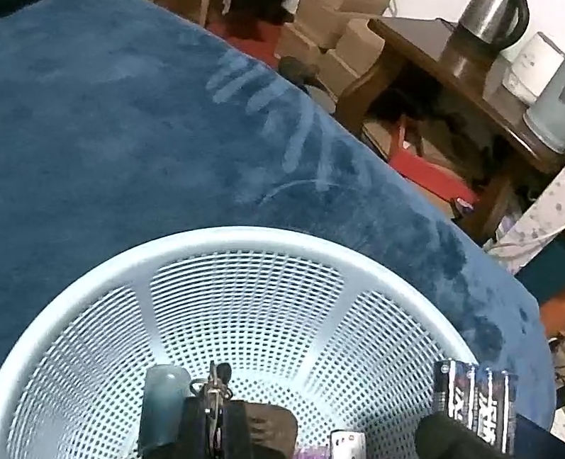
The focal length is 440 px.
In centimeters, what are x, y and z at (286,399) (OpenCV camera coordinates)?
(0.4, 10.3, 25.3)

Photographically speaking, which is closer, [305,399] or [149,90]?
[305,399]

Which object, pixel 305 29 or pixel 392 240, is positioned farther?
pixel 305 29

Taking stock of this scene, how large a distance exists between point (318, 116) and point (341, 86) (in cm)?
95.7

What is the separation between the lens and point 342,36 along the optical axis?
135.6cm

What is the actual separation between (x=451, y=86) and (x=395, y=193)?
0.608m

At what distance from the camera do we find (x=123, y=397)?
22.0cm

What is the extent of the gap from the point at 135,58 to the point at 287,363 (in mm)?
389

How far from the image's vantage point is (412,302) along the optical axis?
232 mm

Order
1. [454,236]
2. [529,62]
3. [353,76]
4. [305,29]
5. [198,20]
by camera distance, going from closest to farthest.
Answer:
[454,236] → [529,62] → [353,76] → [305,29] → [198,20]

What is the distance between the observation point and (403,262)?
34.6 cm

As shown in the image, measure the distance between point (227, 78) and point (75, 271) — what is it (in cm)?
29.0

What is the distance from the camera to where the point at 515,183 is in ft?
2.991

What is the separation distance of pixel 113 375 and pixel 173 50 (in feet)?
1.341

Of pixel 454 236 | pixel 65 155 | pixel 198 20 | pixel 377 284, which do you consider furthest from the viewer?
pixel 198 20

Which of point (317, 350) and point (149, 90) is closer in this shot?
point (317, 350)

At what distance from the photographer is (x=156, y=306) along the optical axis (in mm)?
227

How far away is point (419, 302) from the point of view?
0.232m

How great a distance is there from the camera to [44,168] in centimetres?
33.2

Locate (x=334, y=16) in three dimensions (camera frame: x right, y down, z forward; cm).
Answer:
(18.9, -70.1, 131.3)

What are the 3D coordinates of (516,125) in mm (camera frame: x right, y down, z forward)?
(510, -243, 839)

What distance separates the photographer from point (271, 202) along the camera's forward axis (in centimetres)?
35.7

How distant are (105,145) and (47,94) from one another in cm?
11.5
